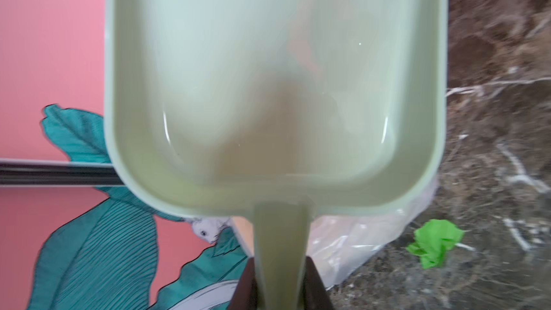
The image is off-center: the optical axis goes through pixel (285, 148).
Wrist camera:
Measured from the camera, what are the coordinates of the green scrap along x right, y down, z forward? Please use cm.
(25.0, 13.5, 34.2)
